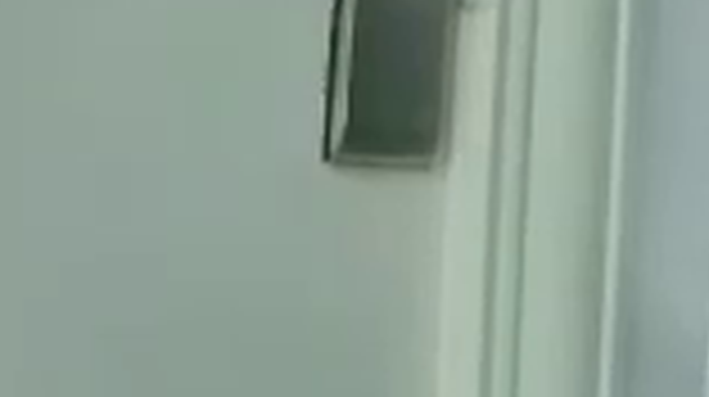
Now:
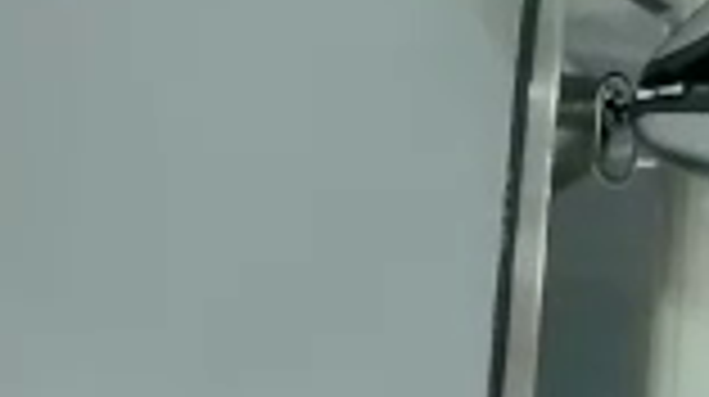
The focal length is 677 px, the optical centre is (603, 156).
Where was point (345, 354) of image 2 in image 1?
[237, 48]
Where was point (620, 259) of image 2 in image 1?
[411, 17]
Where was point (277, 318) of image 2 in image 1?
[201, 26]
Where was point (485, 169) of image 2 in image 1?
out of view
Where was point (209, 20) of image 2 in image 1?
out of view
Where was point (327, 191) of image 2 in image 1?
out of view
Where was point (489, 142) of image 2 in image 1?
out of view
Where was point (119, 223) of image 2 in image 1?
out of view
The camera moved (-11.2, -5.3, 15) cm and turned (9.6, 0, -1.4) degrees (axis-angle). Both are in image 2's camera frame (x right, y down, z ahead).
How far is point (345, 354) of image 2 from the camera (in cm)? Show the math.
Same point in image 1: (237, 48)
Lens distortion: too large to triangulate
Depth ≈ 15.4 cm
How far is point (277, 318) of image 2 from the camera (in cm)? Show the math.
Same point in image 1: (201, 26)
Lens distortion: too large to triangulate
Depth ≈ 14.2 cm
